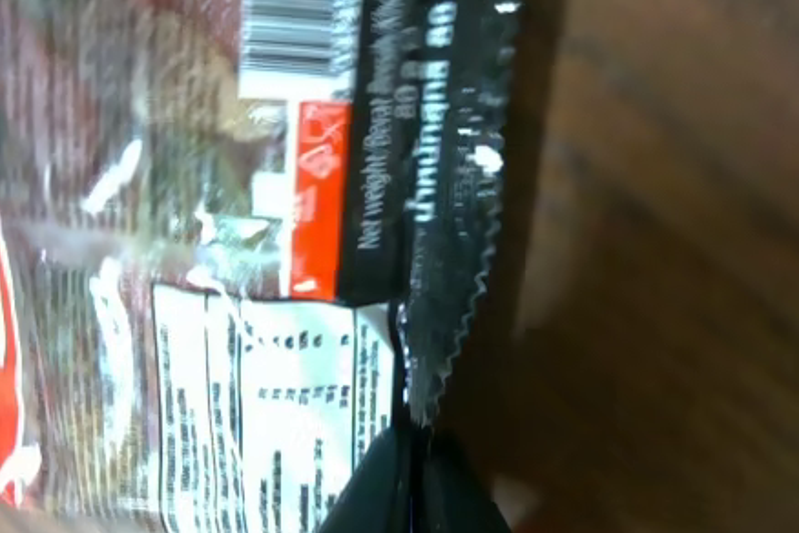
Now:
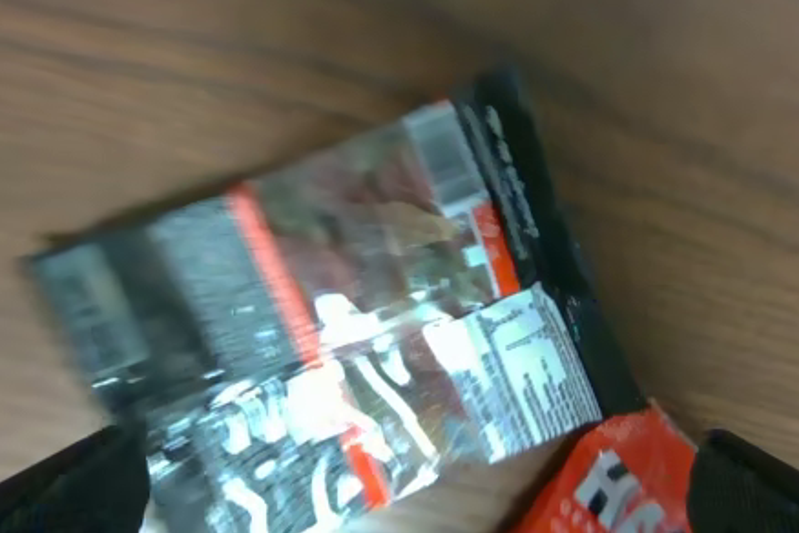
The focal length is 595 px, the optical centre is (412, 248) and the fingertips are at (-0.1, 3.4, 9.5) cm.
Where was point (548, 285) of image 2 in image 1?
[396, 322]
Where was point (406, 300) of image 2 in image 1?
[135, 214]
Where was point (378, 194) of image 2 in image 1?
out of view
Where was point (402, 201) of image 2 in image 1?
[187, 21]
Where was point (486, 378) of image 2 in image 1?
[204, 424]
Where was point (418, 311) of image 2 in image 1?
[151, 246]
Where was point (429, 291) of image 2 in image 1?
[172, 219]
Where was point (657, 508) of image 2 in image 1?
out of view
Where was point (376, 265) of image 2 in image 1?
[108, 120]
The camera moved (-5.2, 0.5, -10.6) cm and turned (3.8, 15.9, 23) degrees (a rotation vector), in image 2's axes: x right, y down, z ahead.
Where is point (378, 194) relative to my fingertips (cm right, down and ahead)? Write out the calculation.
Match in image 1: out of view, so can't triangulate
Depth ≈ 18.3 cm
Right of the camera = (x - centre x) * depth / focal length = (378 - 412) * 18.3 / 595 = -1.0 cm
Down from the camera = (y - centre y) * depth / focal length = (194 - 248) * 18.3 / 595 = -1.7 cm
Offset = (right, down, depth) - fingertips = (-1.0, -1.7, 18.3) - (-0.1, 3.4, 9.5) = (-0.9, -5.1, 8.8) cm
Between the fingers? no
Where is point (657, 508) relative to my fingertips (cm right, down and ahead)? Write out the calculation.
Match in image 1: out of view, so can't triangulate
Depth ≈ 19.6 cm
Right of the camera = (x - centre x) * depth / focal length = (657 - 412) * 19.6 / 595 = 8.1 cm
Down from the camera = (y - centre y) * depth / focal length = (508 - 248) * 19.6 / 595 = 8.6 cm
Offset = (right, down, depth) - fingertips = (8.1, 8.6, 19.6) - (-0.1, 3.4, 9.5) = (8.2, 5.2, 10.1) cm
Between the fingers? no
